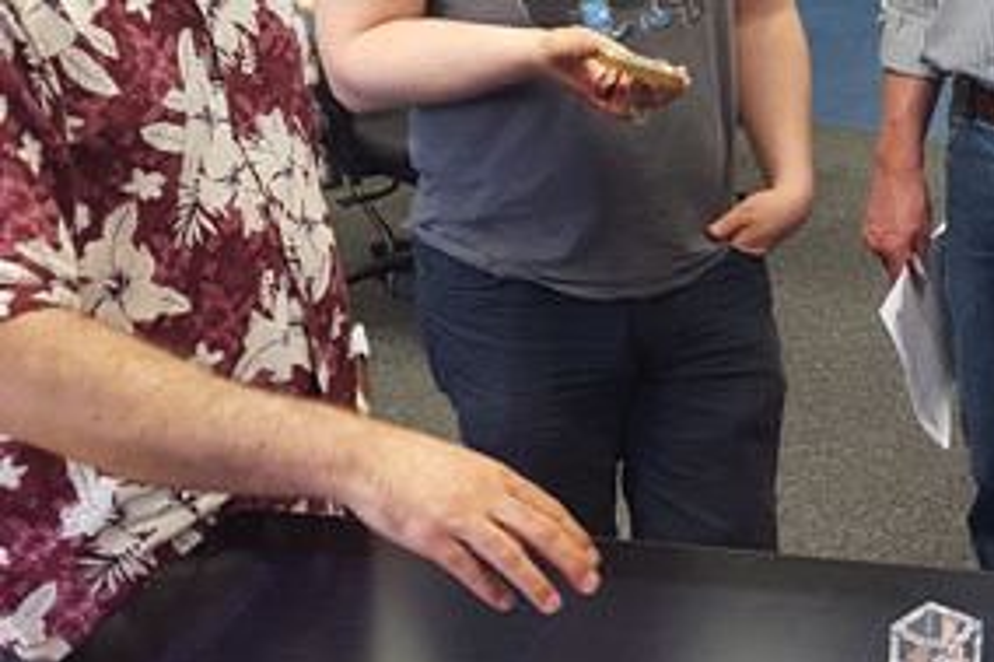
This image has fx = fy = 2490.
Measure the width of the dark jeans near (621, 394) from the image. Tell me briefly.
The width of the dark jeans near (621, 394) is 43 cm.
I'd like the distance from the camera to the dark jeans near (621, 394). Tell me briefly.
The depth at the dark jeans near (621, 394) is 281 cm.
